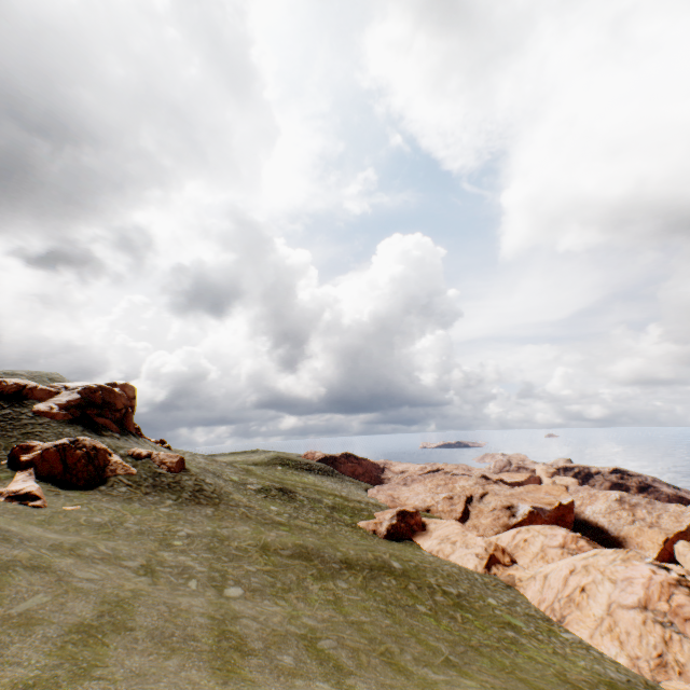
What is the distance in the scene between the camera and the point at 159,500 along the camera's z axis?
2766 centimetres

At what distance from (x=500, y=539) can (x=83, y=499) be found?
141 feet

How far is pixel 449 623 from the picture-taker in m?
20.0

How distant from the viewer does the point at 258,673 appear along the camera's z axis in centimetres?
872

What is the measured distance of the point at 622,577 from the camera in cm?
2397

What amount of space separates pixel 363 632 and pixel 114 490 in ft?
71.8

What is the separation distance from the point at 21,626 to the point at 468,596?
2641 cm

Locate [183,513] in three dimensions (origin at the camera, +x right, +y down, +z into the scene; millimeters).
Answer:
(-12468, 13052, 26688)

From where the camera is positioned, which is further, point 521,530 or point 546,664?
point 521,530

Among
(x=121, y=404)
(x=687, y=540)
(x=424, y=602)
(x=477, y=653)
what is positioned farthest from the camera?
(x=687, y=540)

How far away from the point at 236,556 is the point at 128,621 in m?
13.3

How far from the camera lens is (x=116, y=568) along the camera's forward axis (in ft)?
46.9

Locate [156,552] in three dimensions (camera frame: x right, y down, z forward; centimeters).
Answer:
(-1008, 1112, 1848)

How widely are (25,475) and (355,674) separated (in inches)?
1021

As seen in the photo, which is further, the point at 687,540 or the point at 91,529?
the point at 687,540

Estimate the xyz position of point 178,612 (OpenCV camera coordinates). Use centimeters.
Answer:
(-532, 855, 1102)

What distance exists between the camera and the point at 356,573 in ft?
78.2

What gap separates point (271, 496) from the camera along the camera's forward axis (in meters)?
40.5

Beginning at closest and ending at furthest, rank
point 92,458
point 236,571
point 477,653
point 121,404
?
point 477,653 → point 236,571 → point 92,458 → point 121,404

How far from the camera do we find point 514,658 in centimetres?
1712

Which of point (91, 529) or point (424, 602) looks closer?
point (91, 529)

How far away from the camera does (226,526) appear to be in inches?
1039

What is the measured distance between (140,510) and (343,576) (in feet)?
50.1
